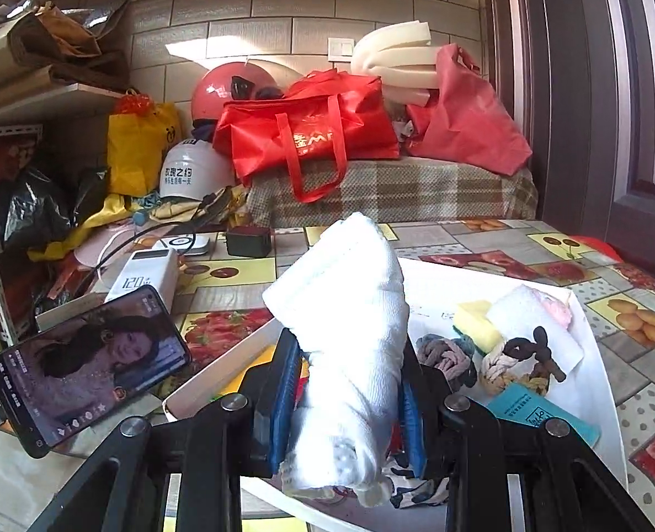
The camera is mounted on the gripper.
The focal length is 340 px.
(1) how far away is the phone at pixel <88, 367> from pixel <373, 341>
In inches, please.
Solution: roughly 8.1 in
(2) So which is further, pixel <313, 409> or the white tray at pixel <598, 367>?
Solution: the white tray at pixel <598, 367>
(3) Need depth of the phone at pixel <88, 367> from the camera. In inches, please.
Solution: roughly 7.3 in
